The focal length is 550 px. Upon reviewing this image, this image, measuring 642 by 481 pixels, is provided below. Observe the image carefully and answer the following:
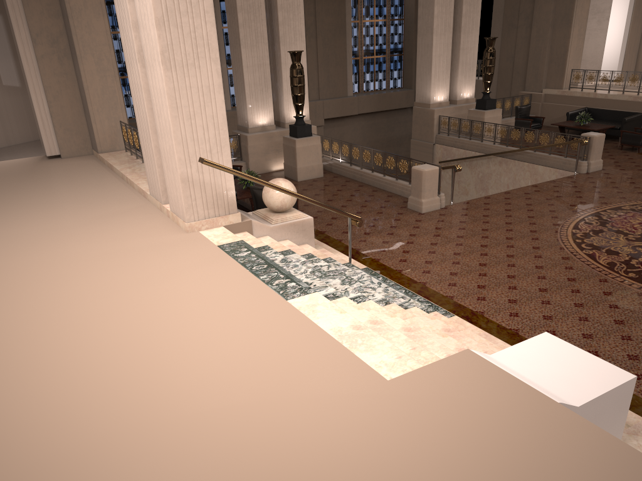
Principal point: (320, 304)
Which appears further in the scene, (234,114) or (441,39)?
(234,114)

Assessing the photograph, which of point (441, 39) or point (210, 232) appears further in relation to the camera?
point (441, 39)

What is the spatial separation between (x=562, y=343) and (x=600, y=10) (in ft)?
73.8

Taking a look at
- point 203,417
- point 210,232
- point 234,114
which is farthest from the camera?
point 234,114

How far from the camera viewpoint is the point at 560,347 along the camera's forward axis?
4494 mm

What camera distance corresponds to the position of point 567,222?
9.63 meters

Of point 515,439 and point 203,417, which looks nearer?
point 515,439

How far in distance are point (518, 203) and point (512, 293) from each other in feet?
13.7

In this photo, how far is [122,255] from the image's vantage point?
6.39 metres

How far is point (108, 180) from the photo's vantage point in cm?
978

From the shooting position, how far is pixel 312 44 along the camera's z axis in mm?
20690

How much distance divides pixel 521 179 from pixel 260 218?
28.5ft

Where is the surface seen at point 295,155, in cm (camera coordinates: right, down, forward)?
(-59, -346, 1281)

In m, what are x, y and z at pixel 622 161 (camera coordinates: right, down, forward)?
(7.28, -3.43, 13.33)

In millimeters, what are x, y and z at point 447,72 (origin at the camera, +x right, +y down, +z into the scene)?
(3690, -6736, 16054)

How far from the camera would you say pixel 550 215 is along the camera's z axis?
32.7 ft

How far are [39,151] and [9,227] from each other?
995cm

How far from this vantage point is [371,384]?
12.7 feet

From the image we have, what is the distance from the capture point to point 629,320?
21.2 feet

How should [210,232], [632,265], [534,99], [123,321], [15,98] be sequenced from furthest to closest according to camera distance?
[534,99] > [15,98] > [632,265] > [210,232] > [123,321]

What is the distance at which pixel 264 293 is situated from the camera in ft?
17.4

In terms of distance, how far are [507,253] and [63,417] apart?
678 cm

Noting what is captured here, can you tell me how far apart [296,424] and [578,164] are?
37.8 feet
